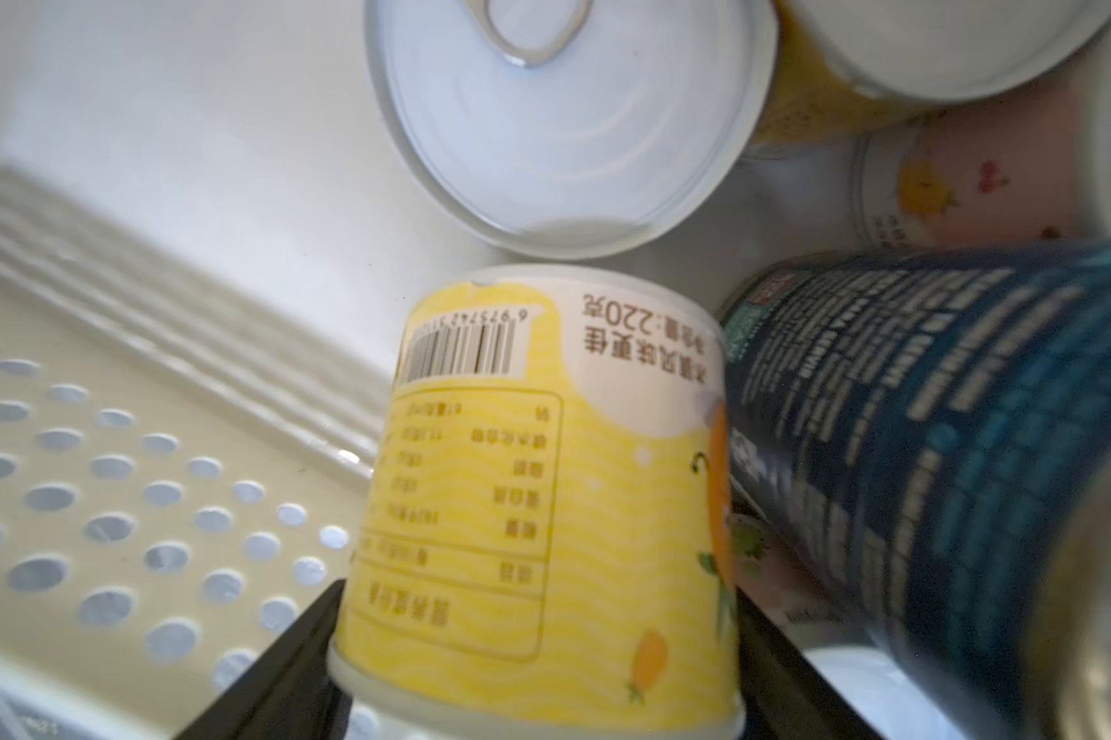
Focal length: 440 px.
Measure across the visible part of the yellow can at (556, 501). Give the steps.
Actual size ≈ 6.4 cm
Edges: (369, 500), (728, 503)
Apparent size = √((728 - 369)² + (503 - 500)²) = 359 px
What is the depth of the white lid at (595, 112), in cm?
8.8
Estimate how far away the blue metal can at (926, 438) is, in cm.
7.8
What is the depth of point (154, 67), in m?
0.140
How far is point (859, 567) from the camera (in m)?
0.077
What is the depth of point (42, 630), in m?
0.085
